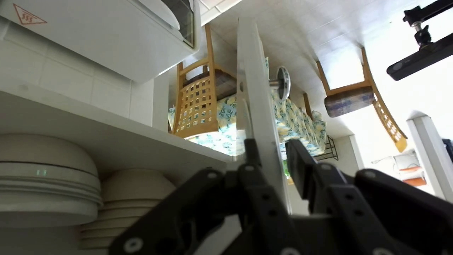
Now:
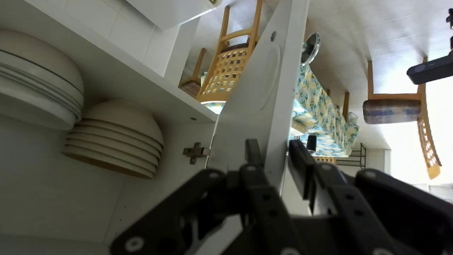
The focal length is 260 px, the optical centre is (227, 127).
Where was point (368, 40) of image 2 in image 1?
[313, 44]
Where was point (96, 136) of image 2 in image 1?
[118, 219]
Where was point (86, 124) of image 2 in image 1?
[105, 209]
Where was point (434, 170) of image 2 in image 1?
[401, 144]
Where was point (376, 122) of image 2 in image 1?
[339, 114]
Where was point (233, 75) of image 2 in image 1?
[203, 106]
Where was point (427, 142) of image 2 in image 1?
[388, 120]
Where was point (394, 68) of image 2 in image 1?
[339, 63]
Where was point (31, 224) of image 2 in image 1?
out of view
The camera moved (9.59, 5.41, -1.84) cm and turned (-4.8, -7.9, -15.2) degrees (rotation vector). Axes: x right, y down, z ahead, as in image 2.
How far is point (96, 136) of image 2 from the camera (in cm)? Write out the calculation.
Match in image 1: (118, 219)
Lens distortion: small
Without the rotation = (118, 219) rotated by (4.8, 7.9, 15.2) degrees = (144, 167)
Shift in x = 144 − 96 = 48 px
Pixels from centre = 144 − 227 = -83 px
Depth = (focal length × move right − pixels from centre × move ahead) ÷ shift = (260 × 9.59 − (-83) × (-1.84)) ÷ 48 = (2493.4 − 152.72) ÷ 48 = 2340.68 ÷ 48 = 48.8 cm
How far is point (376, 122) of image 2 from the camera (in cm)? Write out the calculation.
Match in image 1: (339, 114)
Lens distortion: small
Without the rotation = (339, 114) rotated by (4.8, 7.9, 15.2) degrees = (387, 128)
Shift in x = 387 − 376 = 11 px
Pixels from centre = 387 − 227 = 160 px
Depth = (focal length × move right − pixels from centre × move ahead) ÷ shift = (260 × 9.59 − 160 × (-1.84)) ÷ 11 = (2493.4 − (-294.4)) ÷ 11 = 2787.8 ÷ 11 = 253.4 cm
